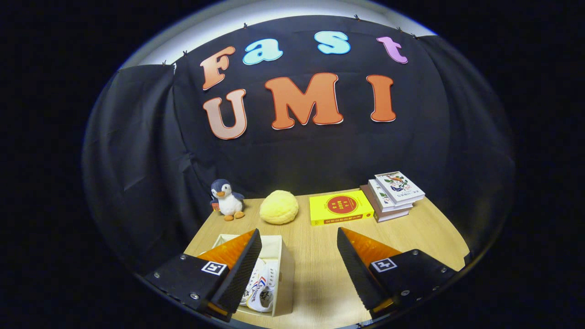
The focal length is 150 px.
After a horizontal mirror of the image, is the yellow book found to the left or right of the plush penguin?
Left.

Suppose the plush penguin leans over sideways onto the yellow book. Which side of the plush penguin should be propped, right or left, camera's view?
Right.

